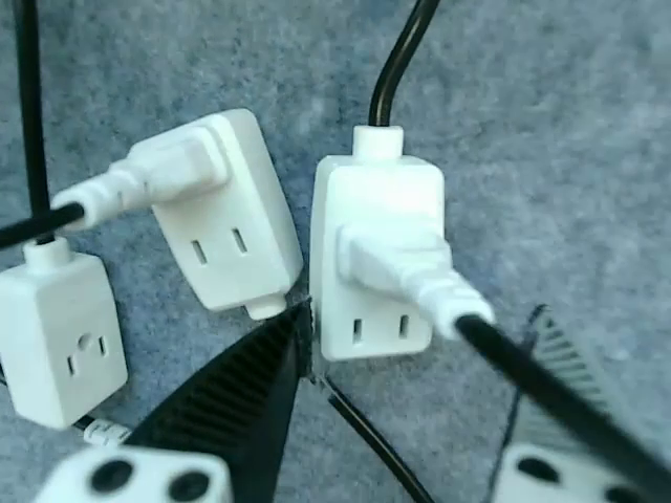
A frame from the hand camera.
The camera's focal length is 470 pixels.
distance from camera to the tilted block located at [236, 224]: 11 cm
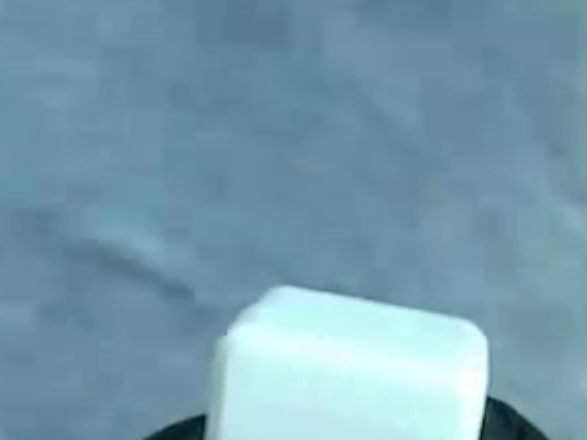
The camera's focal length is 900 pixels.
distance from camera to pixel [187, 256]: 16 cm
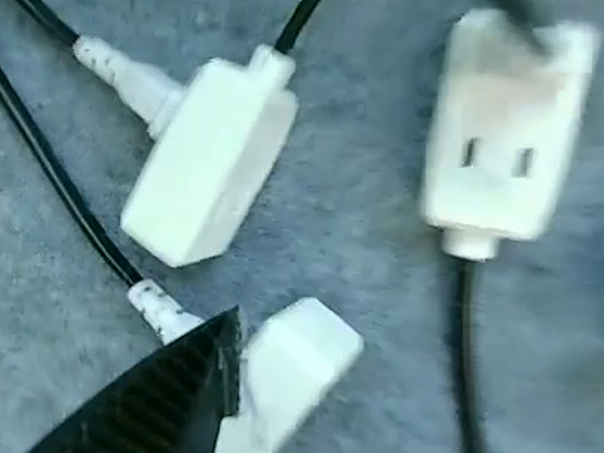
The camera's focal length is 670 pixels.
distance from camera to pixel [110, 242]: 19 cm
